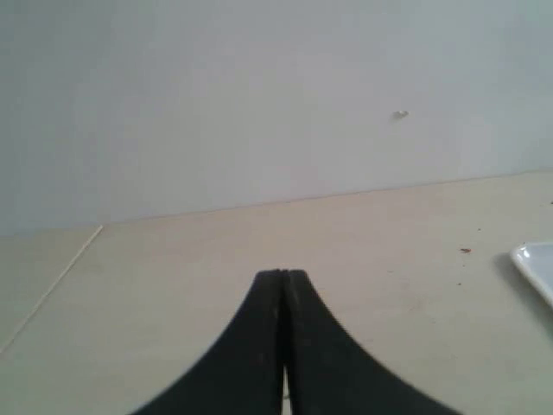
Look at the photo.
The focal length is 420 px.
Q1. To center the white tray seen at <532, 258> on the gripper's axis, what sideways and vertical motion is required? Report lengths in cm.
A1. The gripper should go 27.9 centimetres right and 16.5 centimetres down.

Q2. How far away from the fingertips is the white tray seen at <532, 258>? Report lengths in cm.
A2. Around 44.9 centimetres, I'd say.

